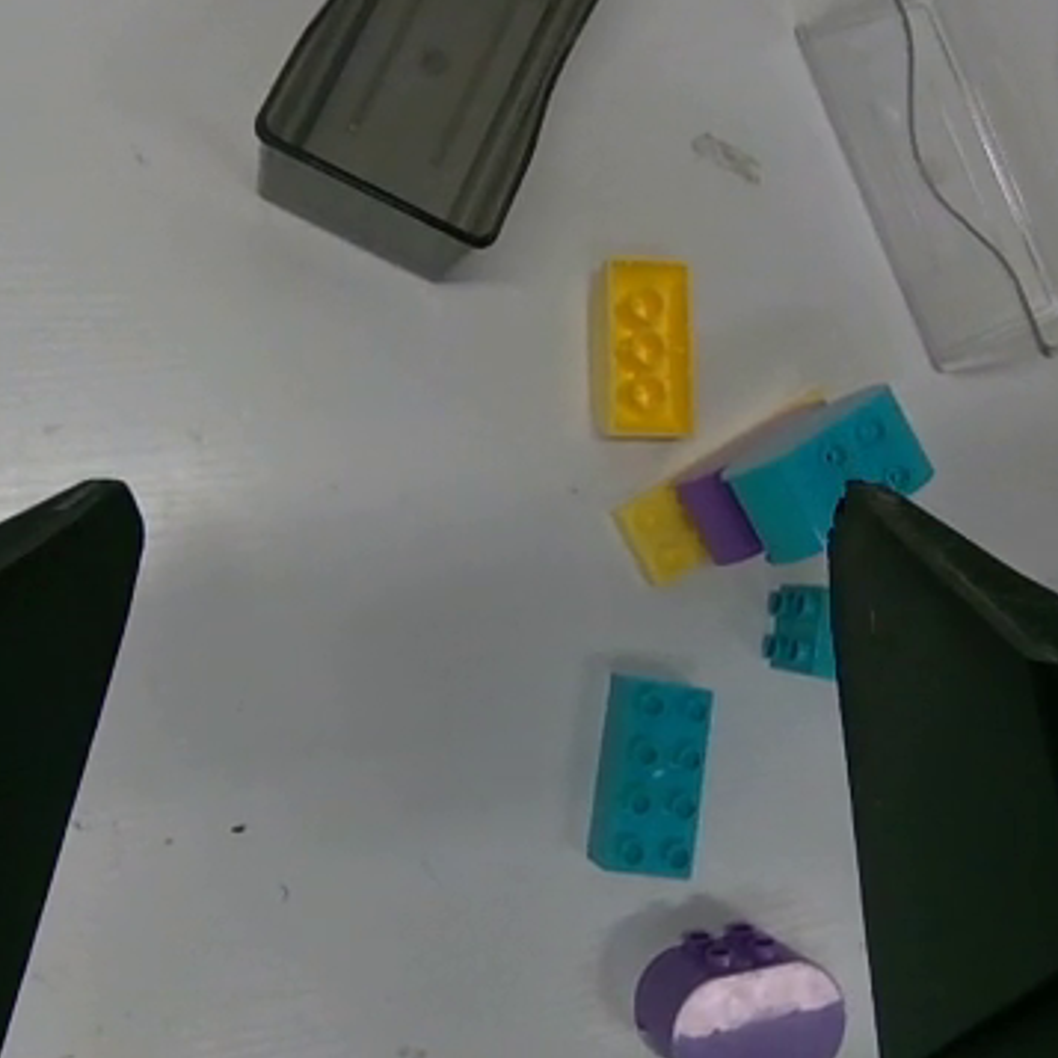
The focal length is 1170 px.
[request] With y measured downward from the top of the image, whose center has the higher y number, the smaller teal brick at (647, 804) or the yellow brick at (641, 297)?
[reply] the smaller teal brick
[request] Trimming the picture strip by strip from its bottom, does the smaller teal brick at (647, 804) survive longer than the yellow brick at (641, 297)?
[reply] no
